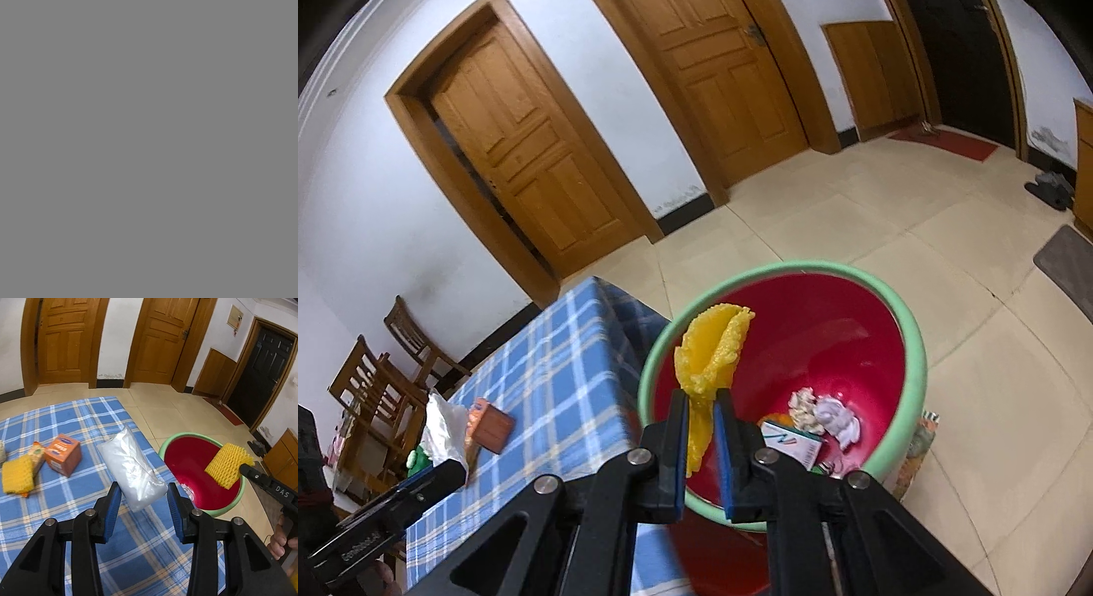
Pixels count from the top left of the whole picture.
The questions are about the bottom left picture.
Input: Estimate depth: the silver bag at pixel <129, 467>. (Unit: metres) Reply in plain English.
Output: The z-distance from the camera to the silver bag at pixel <129, 467> is 0.114 m.
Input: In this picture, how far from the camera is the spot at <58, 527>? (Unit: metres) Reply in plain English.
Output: The spot at <58, 527> has a depth from the camera of 0.060 m.
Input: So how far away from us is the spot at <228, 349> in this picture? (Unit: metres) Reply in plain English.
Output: Along the camera's viewing axis, the spot at <228, 349> is 1.636 m out.
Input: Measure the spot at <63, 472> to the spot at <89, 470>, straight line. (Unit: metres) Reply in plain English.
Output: Taking depth into account, the spot at <63, 472> and the spot at <89, 470> are 0.045 m apart.
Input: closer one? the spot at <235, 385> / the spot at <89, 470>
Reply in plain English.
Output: The spot at <235, 385> and the spot at <89, 470> differ in depth, and the closer of them is the spot at <89, 470>.
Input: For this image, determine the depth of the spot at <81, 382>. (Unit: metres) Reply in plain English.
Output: Looking through the camera, the spot at <81, 382> is about 1.636 m away.
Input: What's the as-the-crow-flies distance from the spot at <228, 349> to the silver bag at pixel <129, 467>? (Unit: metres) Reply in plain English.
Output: Measured point to point, the spot at <228, 349> and the silver bag at pixel <129, 467> are 2.606 m apart.
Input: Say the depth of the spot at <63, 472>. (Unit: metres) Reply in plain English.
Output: The spot at <63, 472> has a depth from the camera of 0.192 m.
